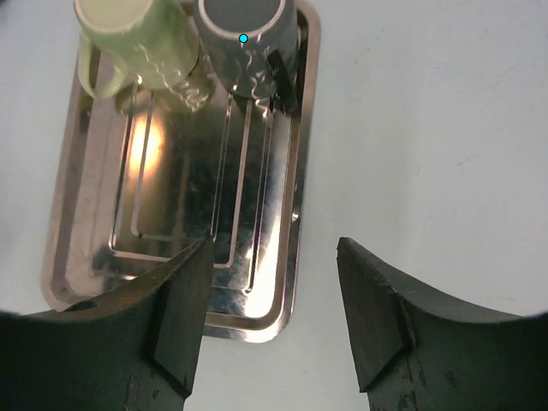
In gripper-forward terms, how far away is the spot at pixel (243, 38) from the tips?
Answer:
18.4 centimeters along the approach axis.
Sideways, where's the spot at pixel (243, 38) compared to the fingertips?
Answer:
About 2.5 centimeters left, I think.
